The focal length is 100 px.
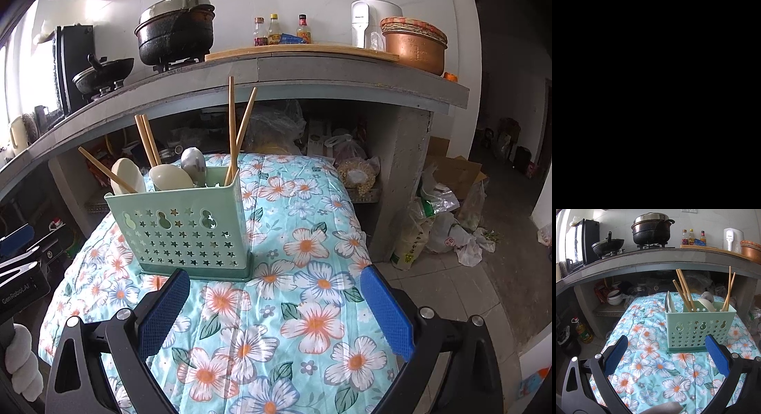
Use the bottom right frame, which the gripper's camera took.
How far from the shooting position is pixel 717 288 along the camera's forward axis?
27.85 inches

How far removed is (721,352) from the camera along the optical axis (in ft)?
0.232

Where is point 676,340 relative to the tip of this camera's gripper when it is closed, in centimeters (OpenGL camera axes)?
(3.7, -4.5, -11.8)

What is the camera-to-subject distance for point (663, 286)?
0.829 m

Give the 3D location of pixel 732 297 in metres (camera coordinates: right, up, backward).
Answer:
(0.627, 0.118, -0.642)

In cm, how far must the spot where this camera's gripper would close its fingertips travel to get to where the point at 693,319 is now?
10.4

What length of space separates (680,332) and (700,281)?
0.484 meters

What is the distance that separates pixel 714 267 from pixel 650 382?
0.583 m

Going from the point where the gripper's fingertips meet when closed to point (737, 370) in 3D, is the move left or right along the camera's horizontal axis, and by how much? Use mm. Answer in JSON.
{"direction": "right", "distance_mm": 45}

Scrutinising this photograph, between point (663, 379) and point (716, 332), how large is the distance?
0.188 metres

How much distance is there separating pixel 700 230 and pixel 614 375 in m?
1.246

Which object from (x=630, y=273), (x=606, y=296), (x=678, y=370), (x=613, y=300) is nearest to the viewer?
(x=678, y=370)

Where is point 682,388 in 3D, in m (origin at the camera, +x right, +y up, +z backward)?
(0.053, -0.190, -0.178)

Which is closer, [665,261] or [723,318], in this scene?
[723,318]

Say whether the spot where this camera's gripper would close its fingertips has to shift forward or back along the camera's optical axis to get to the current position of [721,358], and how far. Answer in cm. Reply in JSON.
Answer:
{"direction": "back", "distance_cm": 6.6}

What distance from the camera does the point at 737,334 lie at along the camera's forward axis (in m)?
0.271

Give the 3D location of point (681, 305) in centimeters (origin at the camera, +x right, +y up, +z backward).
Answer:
(10.9, 2.9, -45.7)

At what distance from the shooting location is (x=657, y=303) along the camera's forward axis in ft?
1.591

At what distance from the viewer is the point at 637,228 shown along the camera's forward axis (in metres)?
0.447

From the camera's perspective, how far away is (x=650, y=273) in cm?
90.8

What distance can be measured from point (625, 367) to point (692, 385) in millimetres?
191

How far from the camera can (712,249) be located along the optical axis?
0.357 metres

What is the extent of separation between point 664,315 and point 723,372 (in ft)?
1.161

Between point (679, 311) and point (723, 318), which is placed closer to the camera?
point (723, 318)

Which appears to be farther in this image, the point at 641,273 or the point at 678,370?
the point at 641,273

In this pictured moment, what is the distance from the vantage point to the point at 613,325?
3.578ft

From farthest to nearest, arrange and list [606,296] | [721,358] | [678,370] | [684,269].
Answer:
[606,296]
[684,269]
[678,370]
[721,358]
